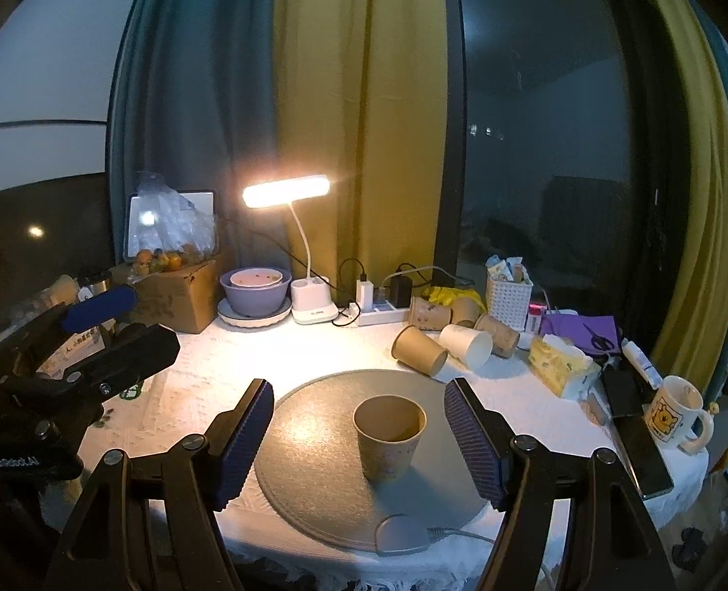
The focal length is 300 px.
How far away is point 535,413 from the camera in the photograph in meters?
0.375

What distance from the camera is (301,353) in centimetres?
53.8

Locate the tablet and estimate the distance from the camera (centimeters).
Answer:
(202, 198), 64.1 centimeters

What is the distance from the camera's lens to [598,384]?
409 millimetres

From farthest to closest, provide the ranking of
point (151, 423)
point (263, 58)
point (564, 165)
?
1. point (564, 165)
2. point (263, 58)
3. point (151, 423)

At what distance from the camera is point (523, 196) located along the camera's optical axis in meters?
0.704

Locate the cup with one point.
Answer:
(390,437)

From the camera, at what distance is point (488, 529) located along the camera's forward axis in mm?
216

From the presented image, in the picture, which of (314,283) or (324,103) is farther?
(314,283)

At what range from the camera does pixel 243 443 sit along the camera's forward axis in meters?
0.078

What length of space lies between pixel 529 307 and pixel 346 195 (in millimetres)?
487

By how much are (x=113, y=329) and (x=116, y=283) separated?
9.5cm

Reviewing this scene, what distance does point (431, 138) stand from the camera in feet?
1.824

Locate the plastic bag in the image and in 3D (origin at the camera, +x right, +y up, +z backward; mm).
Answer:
(175, 222), at (-424, 167, -568)

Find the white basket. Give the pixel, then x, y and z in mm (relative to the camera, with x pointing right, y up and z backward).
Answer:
(509, 295), at (321, 0, -607)

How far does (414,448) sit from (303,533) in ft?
0.466

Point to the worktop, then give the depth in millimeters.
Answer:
(207, 369), 457 millimeters

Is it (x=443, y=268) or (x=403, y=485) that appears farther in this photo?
(x=443, y=268)

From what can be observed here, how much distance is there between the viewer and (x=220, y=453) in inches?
2.64

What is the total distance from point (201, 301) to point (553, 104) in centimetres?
105.5

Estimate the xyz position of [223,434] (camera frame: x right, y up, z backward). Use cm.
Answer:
(-4.2, -4.1, -7.5)

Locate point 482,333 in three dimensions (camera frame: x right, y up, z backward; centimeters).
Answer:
(20.5, -6.4, -48.6)
